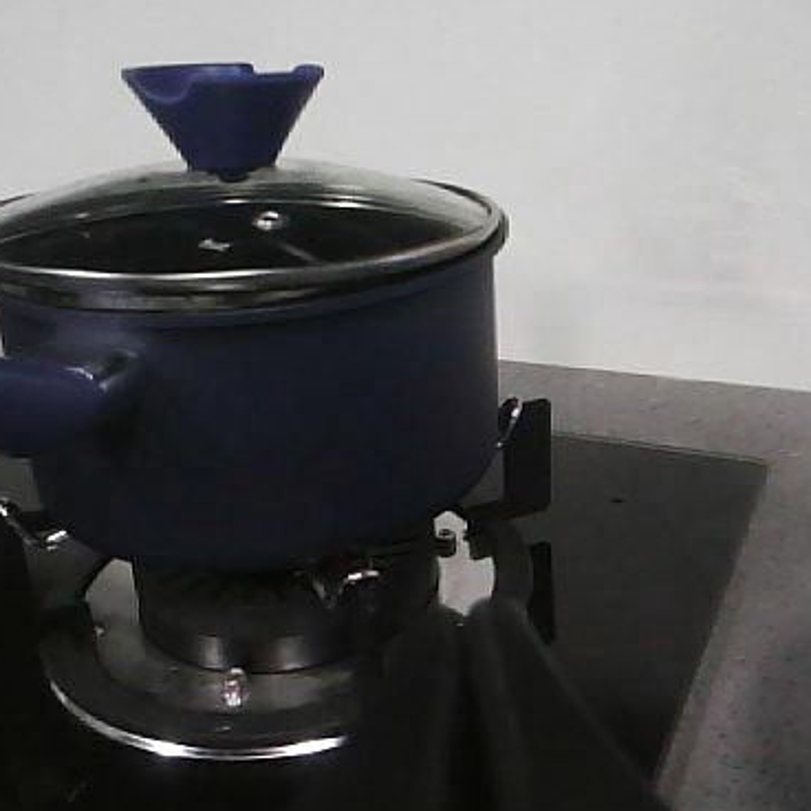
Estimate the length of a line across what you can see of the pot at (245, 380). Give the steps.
Physical span ≈ 14.6 cm
Opposite edges: (122, 557), (138, 70)
Span in pixels = √((138 - 122)² + (557 - 70)²) = 487 px
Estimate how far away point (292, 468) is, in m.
0.303
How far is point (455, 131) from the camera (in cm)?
61.8
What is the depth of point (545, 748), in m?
0.084
